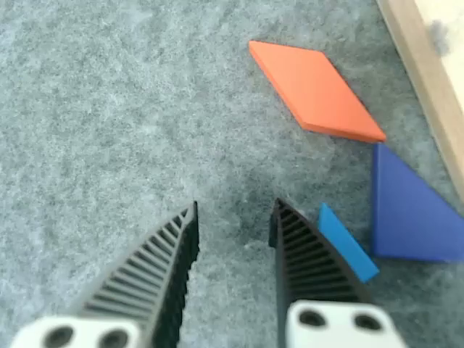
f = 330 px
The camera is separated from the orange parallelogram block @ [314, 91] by 0.144 meters.
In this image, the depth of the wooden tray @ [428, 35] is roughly 0.138 meters.
